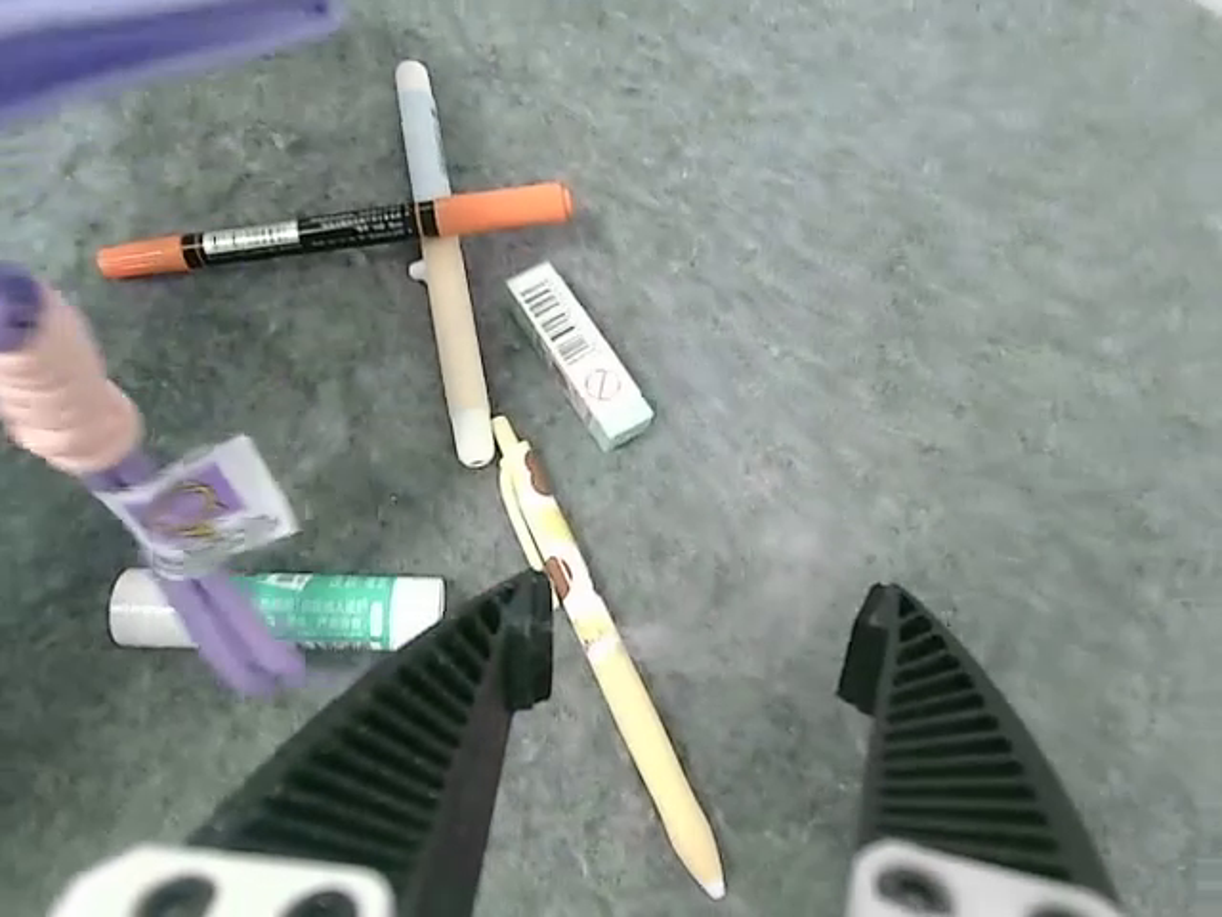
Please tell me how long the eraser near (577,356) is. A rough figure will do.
6 cm, roughly.

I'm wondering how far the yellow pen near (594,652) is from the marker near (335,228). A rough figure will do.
Roughly 15 cm in a straight line.

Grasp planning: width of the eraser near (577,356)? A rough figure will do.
It measures about 2 cm.

